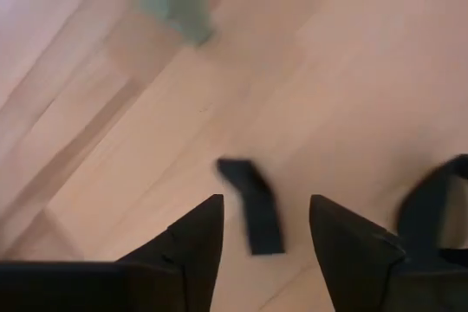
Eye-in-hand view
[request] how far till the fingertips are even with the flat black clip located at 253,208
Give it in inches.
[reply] 1.6
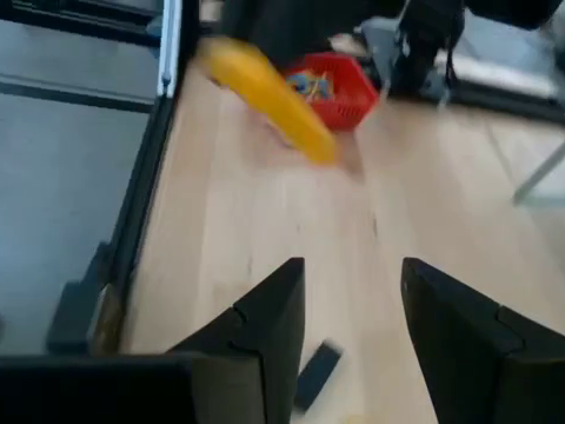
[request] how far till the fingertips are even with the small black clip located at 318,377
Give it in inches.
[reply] 5.5
